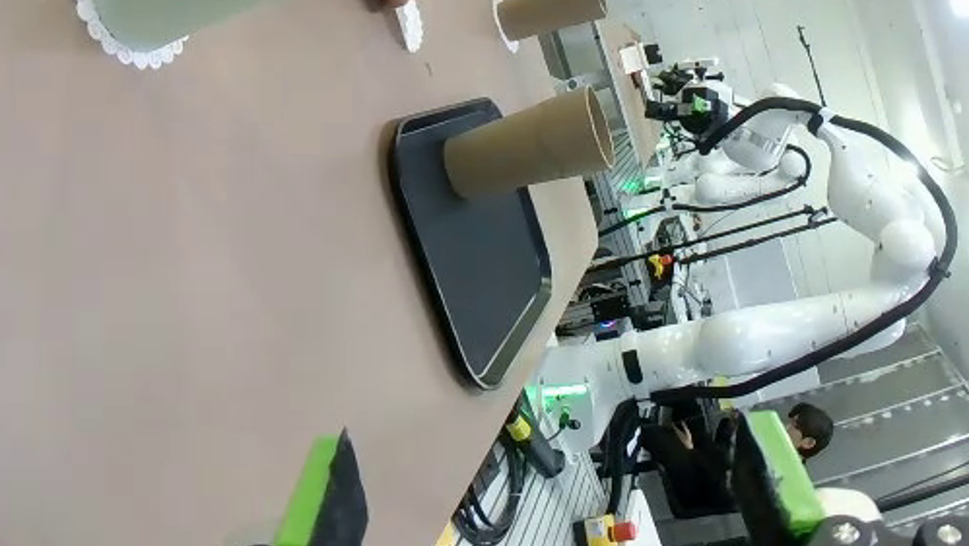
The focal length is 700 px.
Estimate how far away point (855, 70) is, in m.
4.804
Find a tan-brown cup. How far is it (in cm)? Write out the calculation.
Location: (558, 136)
Opposite edges: (447, 173), (607, 125)
Apparent span = sqrt((607 - 447)^2 + (173 - 125)^2) = 167 px
Actual span: about 16.4 cm
Depth = focal length * actual span / apparent span = 700 * 16.4 / 167 = 68.7 cm
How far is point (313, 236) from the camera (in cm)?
45.8
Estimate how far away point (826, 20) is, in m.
4.815
